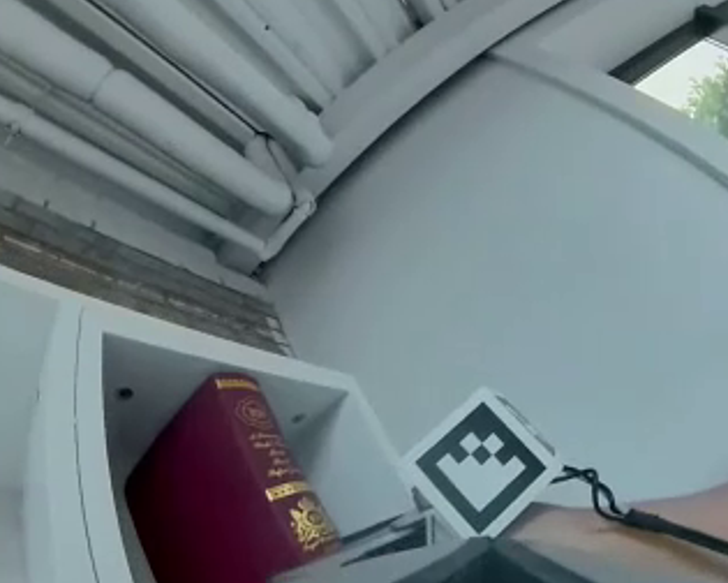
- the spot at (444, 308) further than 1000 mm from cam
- no
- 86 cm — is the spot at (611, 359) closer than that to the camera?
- yes
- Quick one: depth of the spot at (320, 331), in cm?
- 99 cm.
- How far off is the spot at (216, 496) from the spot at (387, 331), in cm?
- Straight line: 63 cm.
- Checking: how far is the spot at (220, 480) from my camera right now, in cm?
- Depth: 25 cm.
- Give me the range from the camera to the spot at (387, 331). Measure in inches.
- 33 in.
